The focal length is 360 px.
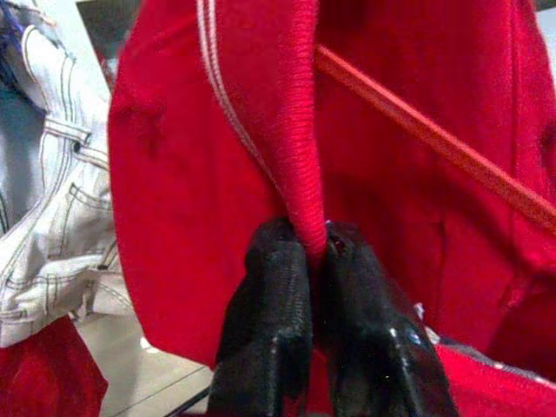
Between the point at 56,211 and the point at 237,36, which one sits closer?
the point at 237,36

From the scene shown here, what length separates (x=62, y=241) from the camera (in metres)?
0.27

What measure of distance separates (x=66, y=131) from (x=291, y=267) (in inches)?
10.38

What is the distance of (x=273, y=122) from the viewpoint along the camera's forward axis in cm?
7.4

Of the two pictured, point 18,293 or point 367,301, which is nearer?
point 367,301

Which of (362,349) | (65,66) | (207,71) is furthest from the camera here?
(65,66)

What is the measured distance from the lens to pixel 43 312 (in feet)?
0.93

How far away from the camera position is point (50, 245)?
26.5cm

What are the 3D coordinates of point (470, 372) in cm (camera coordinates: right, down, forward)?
(5.1, 4.3, 9.1)

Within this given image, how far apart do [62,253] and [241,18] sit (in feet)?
0.86

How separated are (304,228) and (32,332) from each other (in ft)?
1.07

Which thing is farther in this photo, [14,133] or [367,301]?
[14,133]

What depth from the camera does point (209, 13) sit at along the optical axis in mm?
86

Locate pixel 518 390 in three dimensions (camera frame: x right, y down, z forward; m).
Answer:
(0.065, 0.048, 0.092)

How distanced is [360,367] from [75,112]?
0.908ft

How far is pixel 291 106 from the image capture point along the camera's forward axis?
7.1cm

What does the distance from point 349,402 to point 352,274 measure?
23mm

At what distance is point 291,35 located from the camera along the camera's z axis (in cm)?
6.9

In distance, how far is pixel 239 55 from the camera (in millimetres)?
81

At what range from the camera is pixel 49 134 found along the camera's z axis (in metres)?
0.26

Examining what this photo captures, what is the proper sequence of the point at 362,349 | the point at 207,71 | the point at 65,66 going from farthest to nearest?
the point at 65,66 → the point at 207,71 → the point at 362,349

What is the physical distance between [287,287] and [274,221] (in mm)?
24

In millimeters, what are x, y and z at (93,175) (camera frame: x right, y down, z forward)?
(-136, -27, 255)
